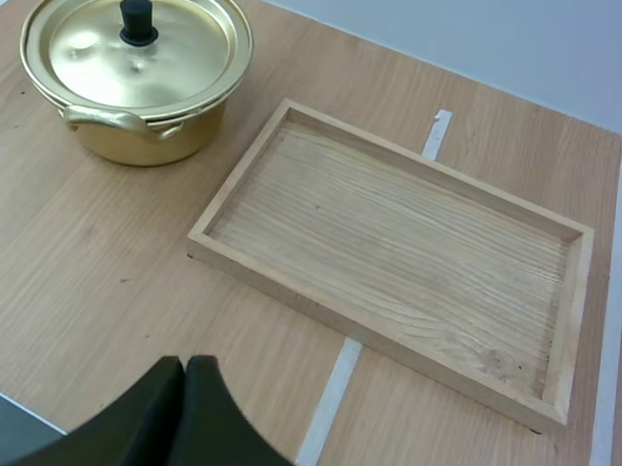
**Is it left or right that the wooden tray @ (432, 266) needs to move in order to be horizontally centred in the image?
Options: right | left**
left

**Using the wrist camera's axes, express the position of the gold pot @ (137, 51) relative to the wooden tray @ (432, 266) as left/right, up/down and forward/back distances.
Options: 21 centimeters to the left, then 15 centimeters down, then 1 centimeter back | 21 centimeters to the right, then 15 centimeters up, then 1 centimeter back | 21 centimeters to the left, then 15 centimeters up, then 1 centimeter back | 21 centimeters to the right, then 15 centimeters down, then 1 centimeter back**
21 centimeters to the left, then 15 centimeters up, then 1 centimeter back

